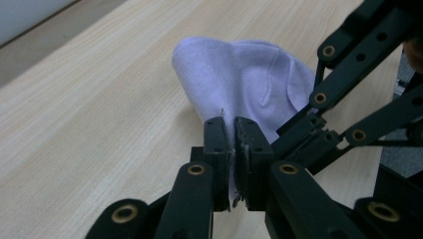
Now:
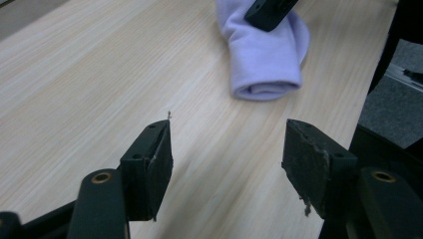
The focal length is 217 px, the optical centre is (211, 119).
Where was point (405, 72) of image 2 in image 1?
[399, 82]
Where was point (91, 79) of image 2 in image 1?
[70, 157]
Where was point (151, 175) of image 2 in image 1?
on the gripper
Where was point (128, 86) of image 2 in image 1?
[112, 164]
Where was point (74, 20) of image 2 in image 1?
[52, 80]
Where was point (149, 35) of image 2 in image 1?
[137, 96]
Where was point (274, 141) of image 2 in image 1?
hidden
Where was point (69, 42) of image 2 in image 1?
[46, 109]
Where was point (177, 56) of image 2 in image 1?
[168, 121]
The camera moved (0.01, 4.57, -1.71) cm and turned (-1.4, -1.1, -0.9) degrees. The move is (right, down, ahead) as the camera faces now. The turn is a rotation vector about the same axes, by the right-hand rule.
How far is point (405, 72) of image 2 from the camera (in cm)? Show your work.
Same point in image 1: (399, 82)
Lens distortion: small
Without the rotation = (399, 82) rotated by (1.4, 1.1, 0.9) degrees = (408, 79)
Parallax in y = 79 − 72 = 7 px, too small to triangulate
Estimated depth ≈ 118.6 cm
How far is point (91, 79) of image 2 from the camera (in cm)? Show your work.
Same point in image 1: (70, 157)
Lens distortion: small
Without the rotation = (70, 157) rotated by (1.4, 1.1, 0.9) degrees = (76, 149)
Parallax in y = 149 − 79 = 70 px
Pixels from centre = 149 − 119 = 30 px
Depth = (focal length × move down − pixels from centre × move ahead) ÷ parallax = (217 × 4.57 − 30 × (-1.71)) ÷ 70 = (991.69 − (-51.3)) ÷ 70 = 1042.99 ÷ 70 = 14.9 cm
